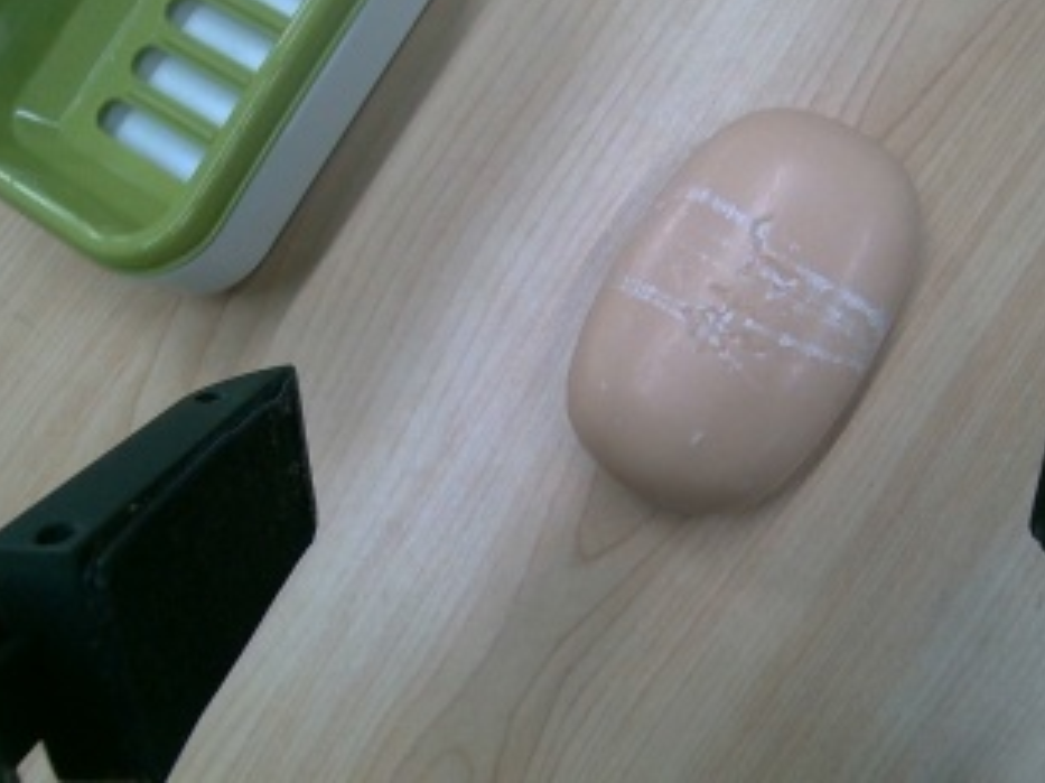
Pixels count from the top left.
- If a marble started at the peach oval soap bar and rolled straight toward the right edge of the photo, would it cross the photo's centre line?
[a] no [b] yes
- [a] no
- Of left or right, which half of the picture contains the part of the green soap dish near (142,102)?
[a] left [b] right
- [a] left
